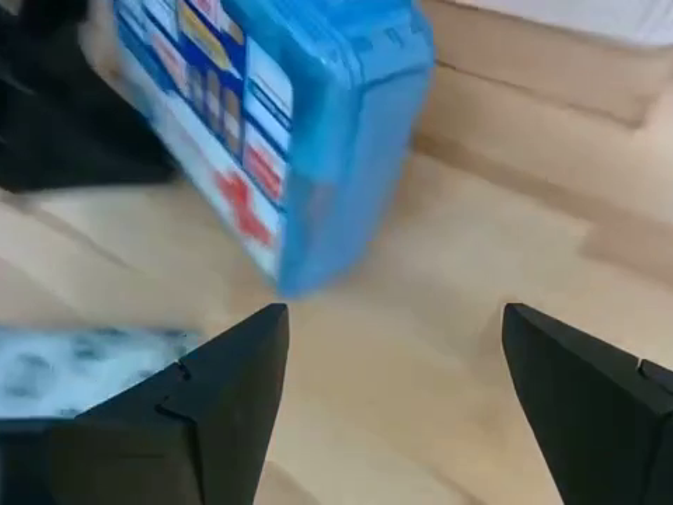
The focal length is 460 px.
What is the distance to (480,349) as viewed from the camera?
0.662 feet

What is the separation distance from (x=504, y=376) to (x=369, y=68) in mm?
142

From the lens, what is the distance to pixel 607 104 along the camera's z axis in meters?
0.191

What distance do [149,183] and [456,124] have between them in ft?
0.551

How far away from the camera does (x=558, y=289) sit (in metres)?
0.192

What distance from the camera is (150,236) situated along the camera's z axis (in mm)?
281

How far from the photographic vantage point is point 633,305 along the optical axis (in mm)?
180

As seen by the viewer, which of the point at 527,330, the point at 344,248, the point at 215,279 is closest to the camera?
the point at 527,330

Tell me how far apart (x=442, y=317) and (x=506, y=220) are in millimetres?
53

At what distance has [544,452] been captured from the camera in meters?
0.087

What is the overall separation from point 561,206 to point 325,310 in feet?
0.400

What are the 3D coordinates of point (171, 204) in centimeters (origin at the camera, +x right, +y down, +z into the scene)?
(-9.7, -2.9, 27.7)

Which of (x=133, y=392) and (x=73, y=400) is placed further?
(x=73, y=400)

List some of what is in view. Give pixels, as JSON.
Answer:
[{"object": "box", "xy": [296, 140]}]

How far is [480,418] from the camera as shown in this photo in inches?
7.80

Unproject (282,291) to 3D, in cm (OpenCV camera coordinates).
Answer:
(-2.3, 1.6, 19.8)

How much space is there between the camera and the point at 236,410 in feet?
0.239

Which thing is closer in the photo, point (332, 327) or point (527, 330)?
point (527, 330)
